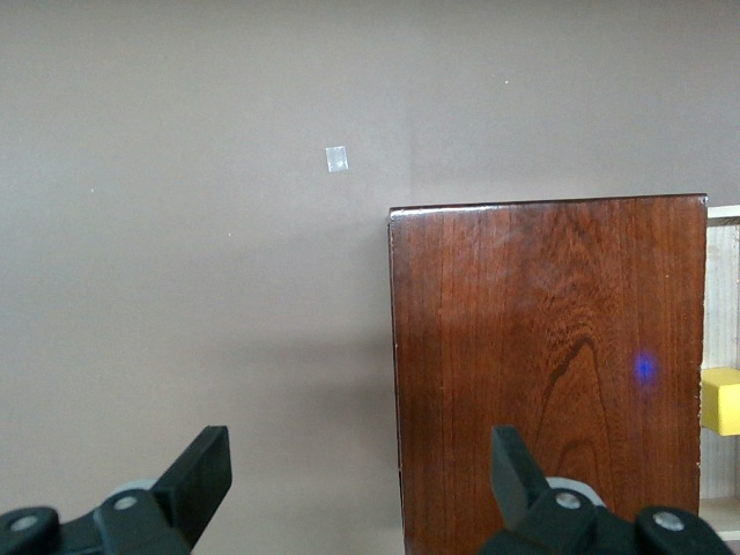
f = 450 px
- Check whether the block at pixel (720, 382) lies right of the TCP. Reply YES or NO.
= YES
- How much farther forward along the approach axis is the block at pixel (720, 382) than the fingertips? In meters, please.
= 0.255
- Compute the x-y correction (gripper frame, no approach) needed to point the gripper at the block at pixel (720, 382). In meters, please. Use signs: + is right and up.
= (0.341, -0.055)
